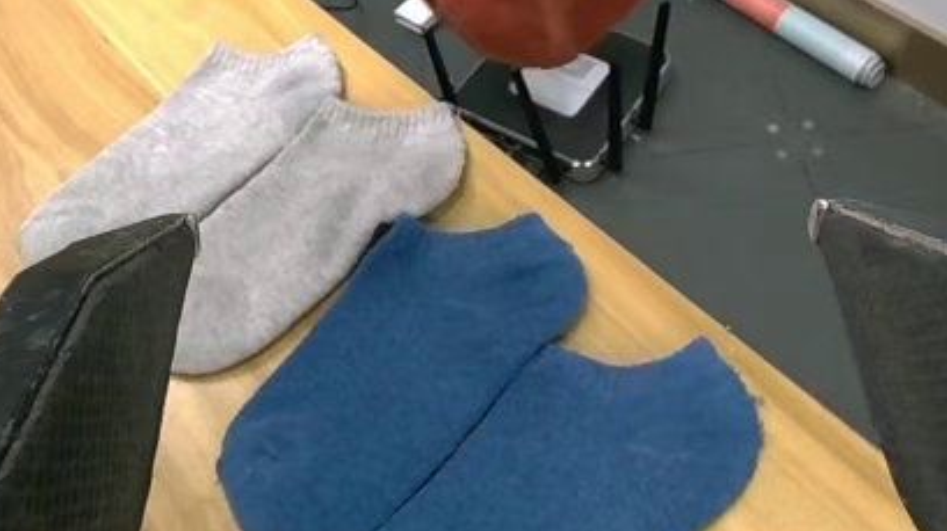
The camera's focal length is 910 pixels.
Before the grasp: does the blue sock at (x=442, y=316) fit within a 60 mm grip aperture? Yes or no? No
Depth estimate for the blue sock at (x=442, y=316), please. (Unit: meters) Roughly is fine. ~0.37 m
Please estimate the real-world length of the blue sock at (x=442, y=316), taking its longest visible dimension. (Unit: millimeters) ~166 mm
